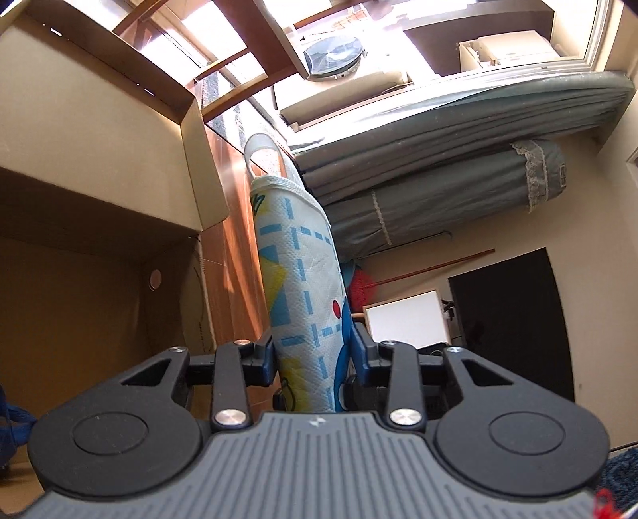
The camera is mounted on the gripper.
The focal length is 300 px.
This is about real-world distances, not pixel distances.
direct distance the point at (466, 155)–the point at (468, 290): 109.3 cm.
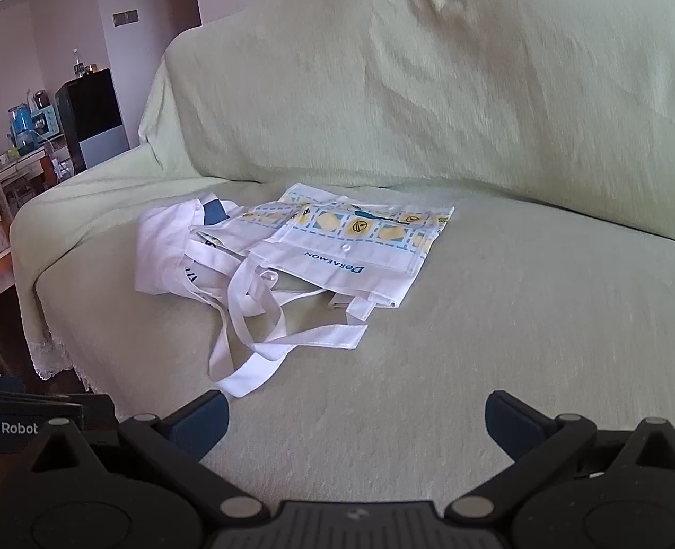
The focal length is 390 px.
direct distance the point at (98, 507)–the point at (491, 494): 6.6 cm.
